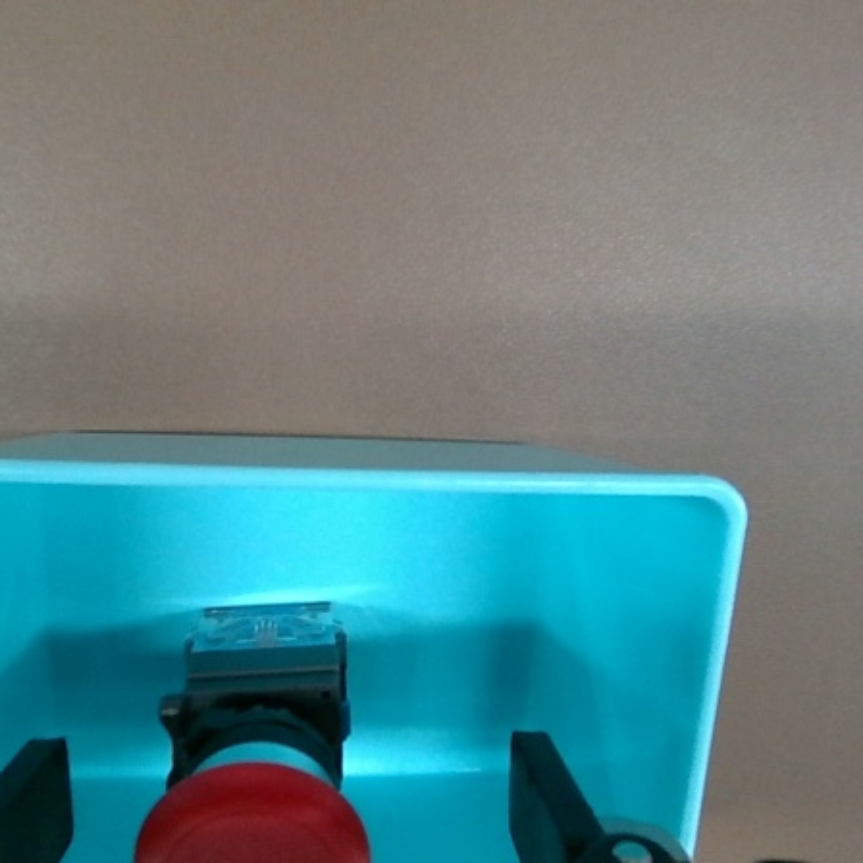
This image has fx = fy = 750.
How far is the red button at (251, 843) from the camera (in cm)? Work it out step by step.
Actual size ≈ 3.7 cm
Opposite edges: (137, 843), (366, 843)
Size in pixels = 366 - 137 = 229 px
Depth = focal length · actual size / size in pixels = 750 · 3.7 / 229 = 12.1 cm
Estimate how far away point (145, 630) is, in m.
0.197
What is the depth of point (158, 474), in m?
0.124
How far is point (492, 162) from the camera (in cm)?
17.6
